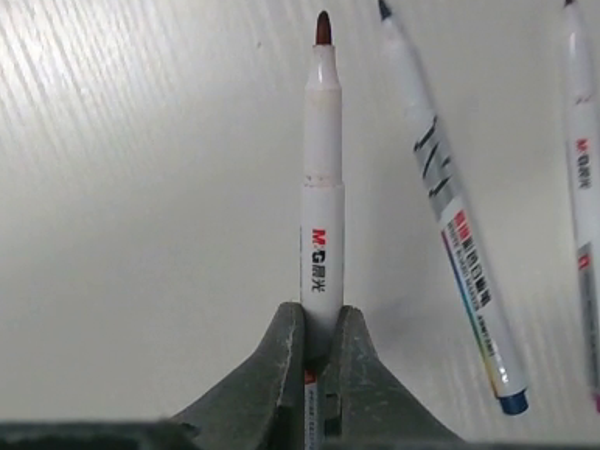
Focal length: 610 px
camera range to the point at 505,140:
18.6cm
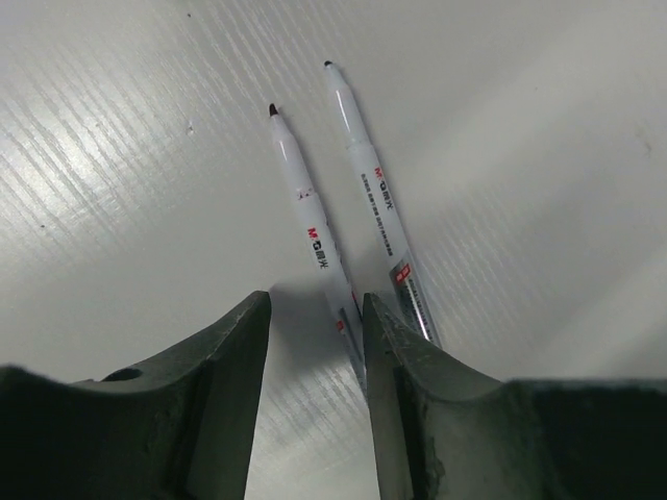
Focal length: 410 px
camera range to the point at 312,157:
14.4cm
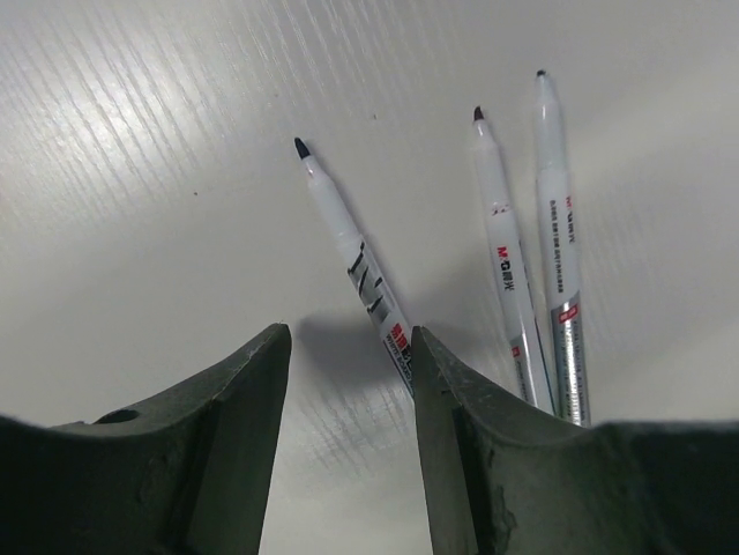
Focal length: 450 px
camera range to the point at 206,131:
14.4cm
